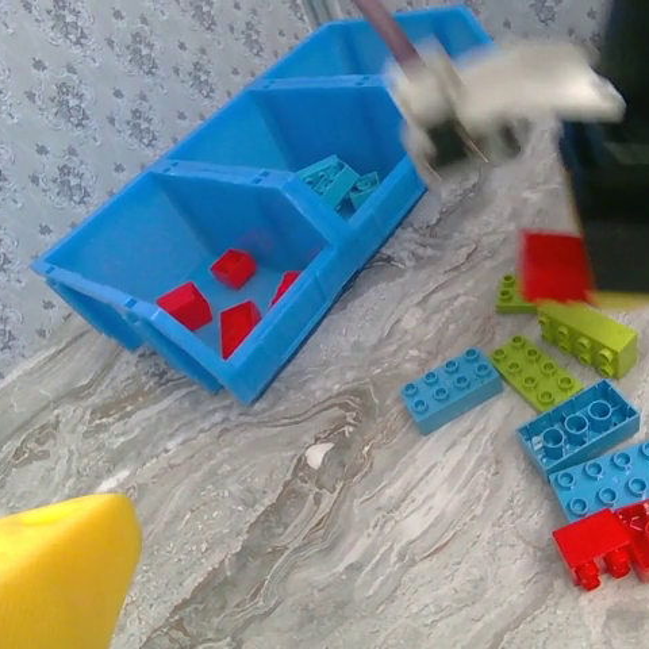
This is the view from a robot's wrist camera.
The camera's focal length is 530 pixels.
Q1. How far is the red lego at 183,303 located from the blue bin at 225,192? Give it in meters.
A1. Estimated: 0.110 m.

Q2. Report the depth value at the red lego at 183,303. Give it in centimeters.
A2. I'd estimate 49.1 cm.

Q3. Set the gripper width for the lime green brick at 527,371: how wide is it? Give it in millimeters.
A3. About 32 mm.

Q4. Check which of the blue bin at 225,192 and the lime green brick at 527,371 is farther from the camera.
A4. The blue bin is the farther one.

